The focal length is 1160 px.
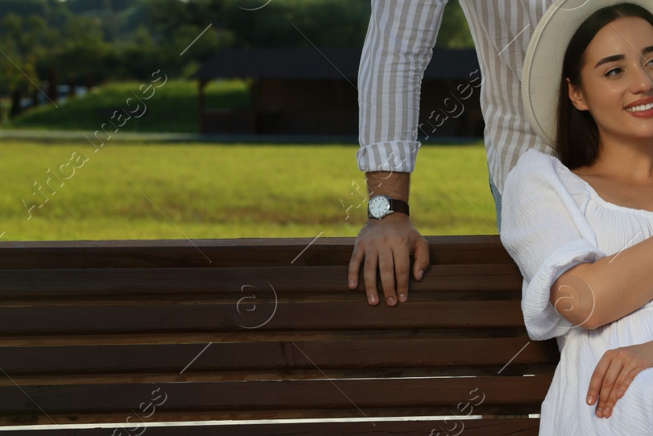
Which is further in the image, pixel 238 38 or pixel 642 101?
pixel 238 38

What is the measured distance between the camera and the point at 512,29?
9.42 feet

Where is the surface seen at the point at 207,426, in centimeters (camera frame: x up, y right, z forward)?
(-46, -26, 264)

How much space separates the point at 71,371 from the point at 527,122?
1.22 meters

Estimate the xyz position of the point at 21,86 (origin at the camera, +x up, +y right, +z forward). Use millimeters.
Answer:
(7439, -17111, 66603)

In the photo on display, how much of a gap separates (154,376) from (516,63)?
1.16 m

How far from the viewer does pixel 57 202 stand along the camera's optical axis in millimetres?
19796

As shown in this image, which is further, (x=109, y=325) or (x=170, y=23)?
(x=170, y=23)

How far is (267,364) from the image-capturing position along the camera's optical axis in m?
2.72

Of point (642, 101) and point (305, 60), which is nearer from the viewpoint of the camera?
point (642, 101)

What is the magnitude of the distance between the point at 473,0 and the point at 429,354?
2.91 feet

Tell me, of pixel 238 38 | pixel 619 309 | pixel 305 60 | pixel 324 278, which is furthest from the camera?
pixel 238 38

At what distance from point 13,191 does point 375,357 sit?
2012cm

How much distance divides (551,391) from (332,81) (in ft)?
131

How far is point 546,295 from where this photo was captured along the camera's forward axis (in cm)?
240

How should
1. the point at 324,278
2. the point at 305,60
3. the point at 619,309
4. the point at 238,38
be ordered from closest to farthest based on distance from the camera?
1. the point at 619,309
2. the point at 324,278
3. the point at 305,60
4. the point at 238,38

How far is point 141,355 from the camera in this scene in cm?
273

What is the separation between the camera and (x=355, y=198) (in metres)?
18.1

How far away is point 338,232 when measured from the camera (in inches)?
580

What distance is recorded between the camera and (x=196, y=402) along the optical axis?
2.67 metres

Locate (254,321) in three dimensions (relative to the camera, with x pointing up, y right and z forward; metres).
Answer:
(-0.24, -0.17, 2.76)

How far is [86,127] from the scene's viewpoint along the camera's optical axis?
52.2 meters

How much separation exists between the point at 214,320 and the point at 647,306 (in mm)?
998
